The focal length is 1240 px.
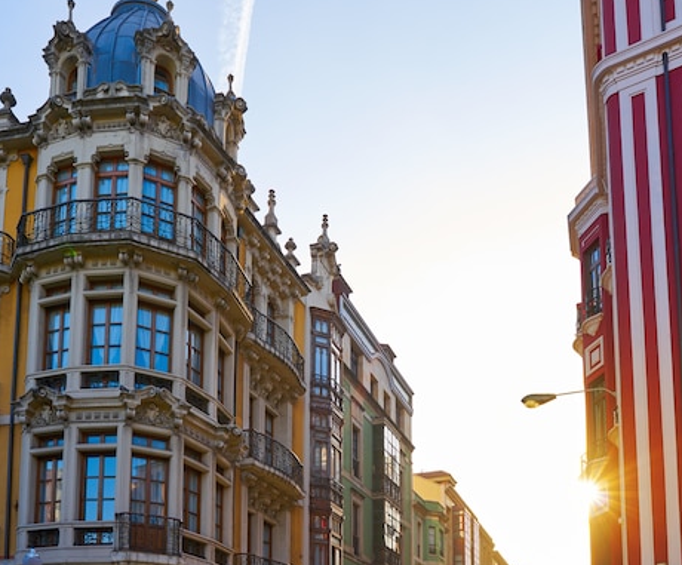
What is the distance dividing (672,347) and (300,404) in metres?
23.2

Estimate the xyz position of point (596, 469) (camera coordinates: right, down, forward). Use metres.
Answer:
(5.99, 4.37, 28.94)

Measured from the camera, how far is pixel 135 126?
1308 inches

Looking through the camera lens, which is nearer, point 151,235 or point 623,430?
point 623,430

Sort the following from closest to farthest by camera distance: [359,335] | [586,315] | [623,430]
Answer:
[623,430]
[586,315]
[359,335]

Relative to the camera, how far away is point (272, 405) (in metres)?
42.3

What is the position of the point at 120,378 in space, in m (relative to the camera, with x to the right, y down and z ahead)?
(-5.53, 2.42, 31.25)

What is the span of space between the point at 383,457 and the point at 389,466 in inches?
58.9

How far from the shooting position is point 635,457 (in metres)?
23.6

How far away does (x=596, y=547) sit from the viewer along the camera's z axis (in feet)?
97.5

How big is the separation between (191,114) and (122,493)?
34.4 ft

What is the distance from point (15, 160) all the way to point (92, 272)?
489 cm

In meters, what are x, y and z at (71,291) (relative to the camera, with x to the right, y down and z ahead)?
(-6.95, 0.23, 32.18)

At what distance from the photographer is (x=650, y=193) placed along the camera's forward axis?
24562mm

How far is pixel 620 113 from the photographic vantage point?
2563 centimetres

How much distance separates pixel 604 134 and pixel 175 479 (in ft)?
44.7

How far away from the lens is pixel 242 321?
37.5m

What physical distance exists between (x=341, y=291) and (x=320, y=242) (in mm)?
2546

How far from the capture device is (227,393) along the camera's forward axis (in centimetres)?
3672

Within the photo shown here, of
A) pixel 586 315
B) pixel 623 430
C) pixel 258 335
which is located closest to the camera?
pixel 623 430

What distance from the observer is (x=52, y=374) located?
32.0 meters

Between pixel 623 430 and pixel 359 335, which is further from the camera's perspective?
pixel 359 335
